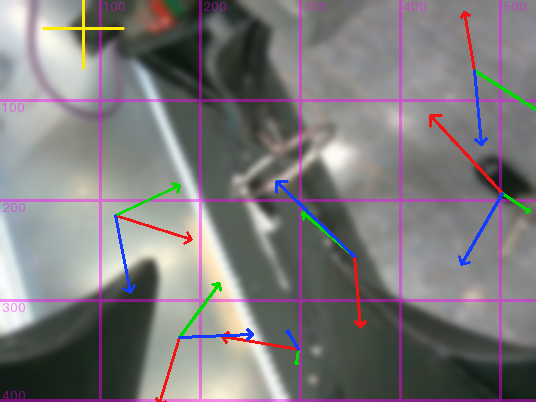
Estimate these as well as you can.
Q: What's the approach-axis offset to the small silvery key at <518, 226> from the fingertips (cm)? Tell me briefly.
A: Something like 11.4 cm.
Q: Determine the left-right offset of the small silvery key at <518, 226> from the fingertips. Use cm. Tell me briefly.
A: Probably 22.6 cm to the right.
